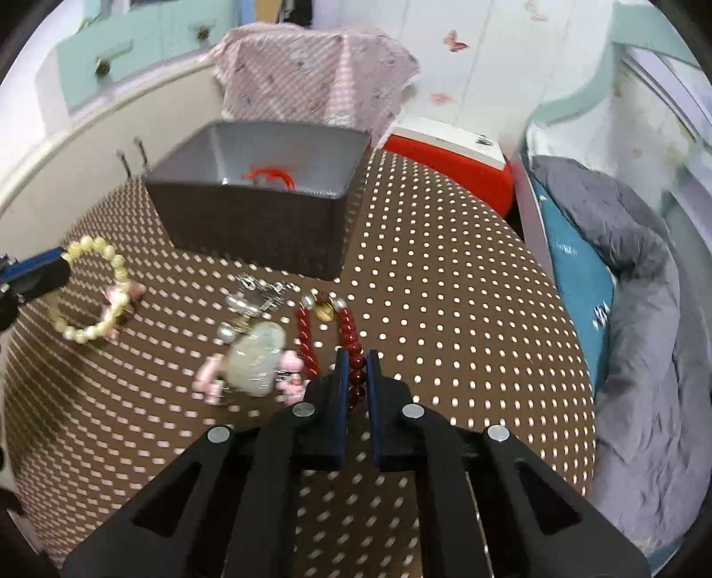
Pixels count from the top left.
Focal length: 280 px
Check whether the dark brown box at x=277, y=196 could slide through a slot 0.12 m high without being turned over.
yes
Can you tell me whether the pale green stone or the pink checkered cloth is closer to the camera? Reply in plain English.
Between the pale green stone and the pink checkered cloth, the lens is nearest to the pale green stone.
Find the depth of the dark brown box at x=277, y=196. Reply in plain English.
The depth of the dark brown box at x=277, y=196 is 0.138 m.
